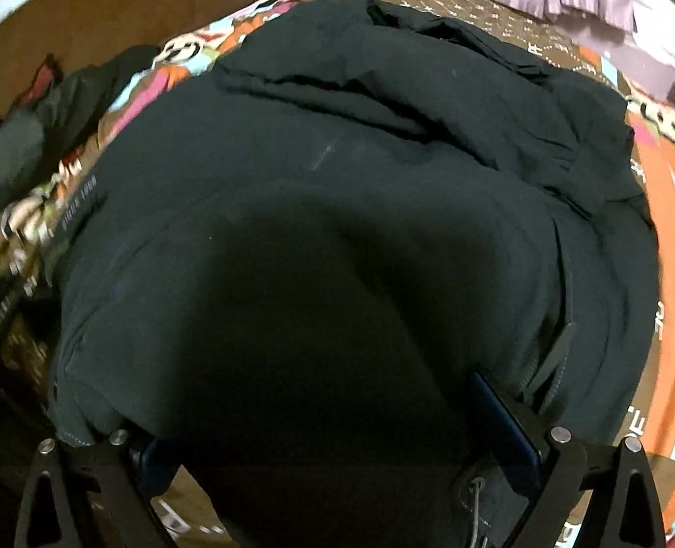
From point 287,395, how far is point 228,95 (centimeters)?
around 27.7 centimeters

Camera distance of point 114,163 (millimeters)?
around 198 millimeters

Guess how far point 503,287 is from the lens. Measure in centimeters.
around 13.0 centimeters

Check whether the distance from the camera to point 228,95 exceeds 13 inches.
no

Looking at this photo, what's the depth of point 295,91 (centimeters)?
around 22.2 centimeters

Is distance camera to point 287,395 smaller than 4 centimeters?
no

